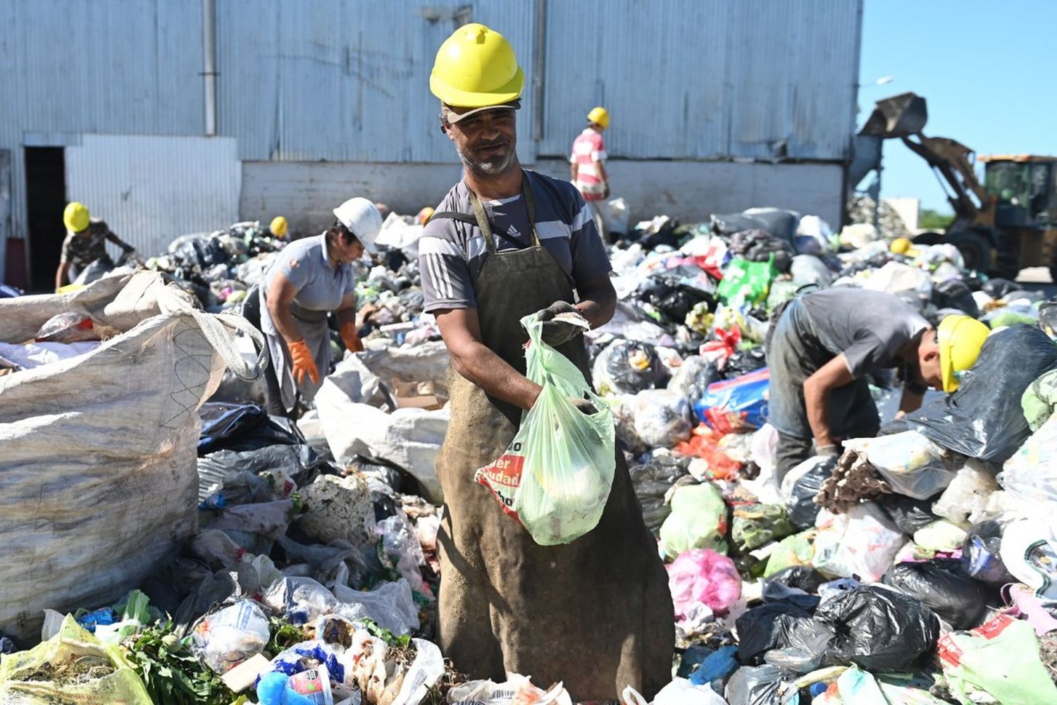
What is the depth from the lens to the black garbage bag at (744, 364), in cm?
702.0
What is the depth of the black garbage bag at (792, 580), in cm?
393.4
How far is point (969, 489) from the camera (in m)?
3.523
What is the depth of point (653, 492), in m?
4.855
